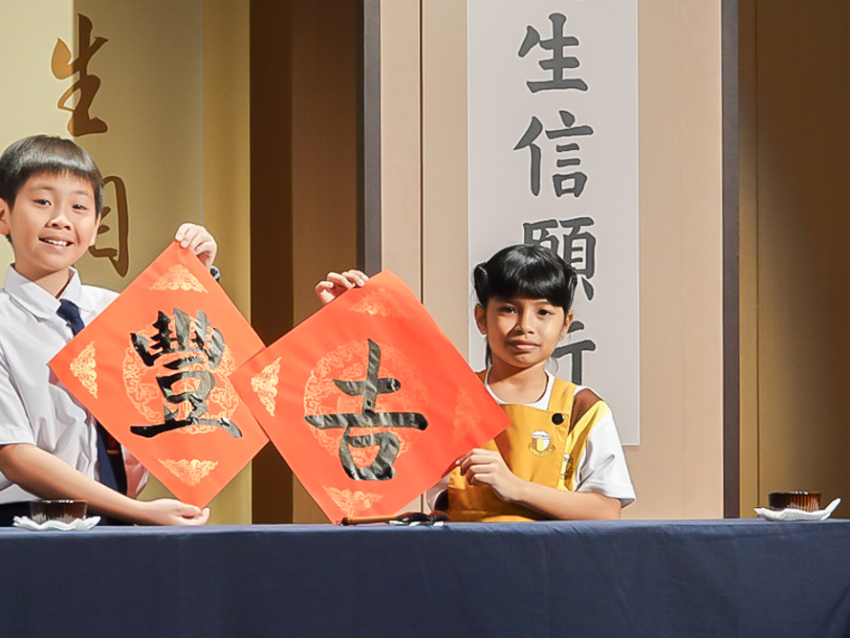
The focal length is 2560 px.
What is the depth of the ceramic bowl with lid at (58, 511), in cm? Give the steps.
Edges: (29, 511), (87, 511)
Actual size across the line of sight ~ 7.5 cm
Apparent size = 87 - 29 = 58 px
Distance = focal length * actual size / apparent size = 2560 * 7.5 / 58 = 331.0 cm
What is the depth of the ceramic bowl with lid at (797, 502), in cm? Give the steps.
Edges: (767, 499), (820, 501)
Actual size across the line of sight ~ 7.4 cm
Apparent size = sqrt((820 - 767)**2 + (501 - 499)**2) = 53 px
Distance = focal length * actual size / apparent size = 2560 * 7.4 / 53 = 357.4 cm
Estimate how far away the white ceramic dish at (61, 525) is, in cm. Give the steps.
Edges: (12, 524), (98, 523)
Actual size across the line of sight ~ 11.2 cm
Apparent size = sqrt((98 - 12)**2 + (524 - 523)**2) = 86 px
Distance = focal length * actual size / apparent size = 2560 * 11.2 / 86 = 333.4 cm
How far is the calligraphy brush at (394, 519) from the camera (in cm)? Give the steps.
Edges: (341, 519), (448, 518)
Actual size across the line of sight ~ 14.3 cm
Apparent size = sqrt((448 - 341)**2 + (519 - 518)**2) = 107 px
Distance = focal length * actual size / apparent size = 2560 * 14.3 / 107 = 342.1 cm
